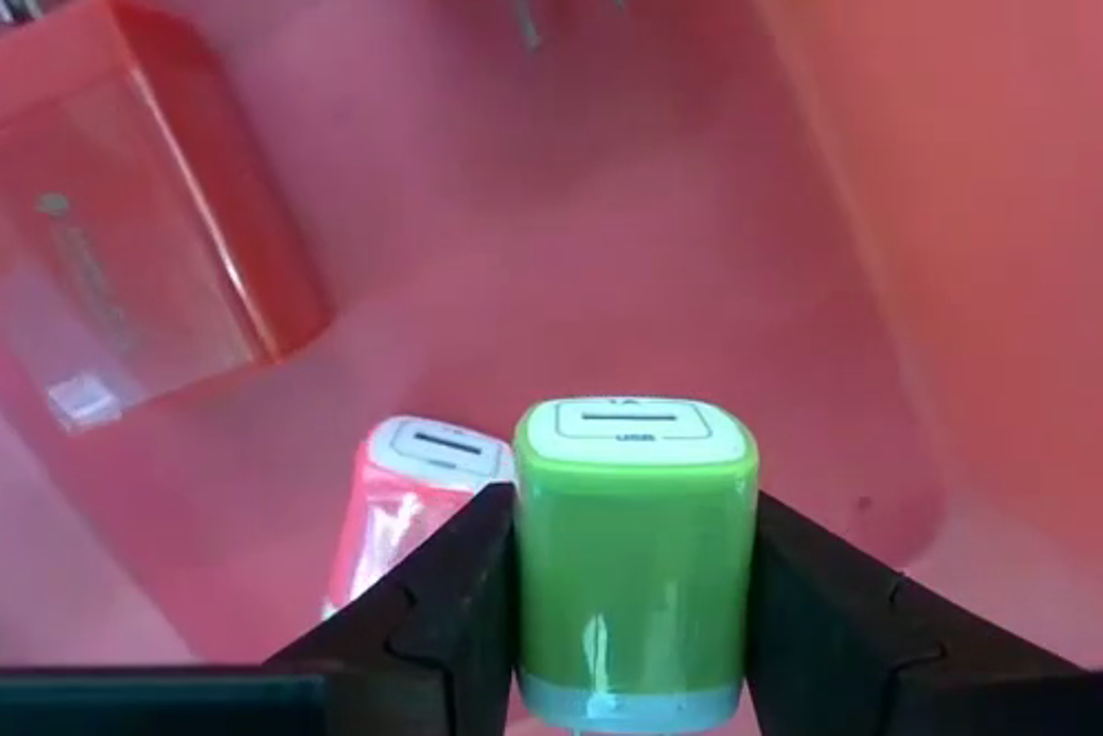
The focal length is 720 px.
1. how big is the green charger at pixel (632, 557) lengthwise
around 4.2 centimeters
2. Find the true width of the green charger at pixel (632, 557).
About 2.7 centimeters.
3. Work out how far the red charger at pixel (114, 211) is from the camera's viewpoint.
Depth: 10.3 centimeters.
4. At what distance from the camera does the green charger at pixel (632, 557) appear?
Its depth is about 7.9 centimeters.
